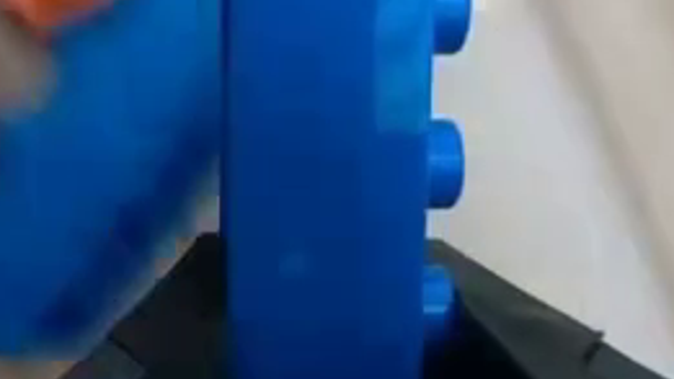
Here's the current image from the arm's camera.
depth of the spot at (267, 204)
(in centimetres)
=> 7.9 centimetres
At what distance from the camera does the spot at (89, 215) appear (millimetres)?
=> 113 millimetres
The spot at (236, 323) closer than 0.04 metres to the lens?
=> nope
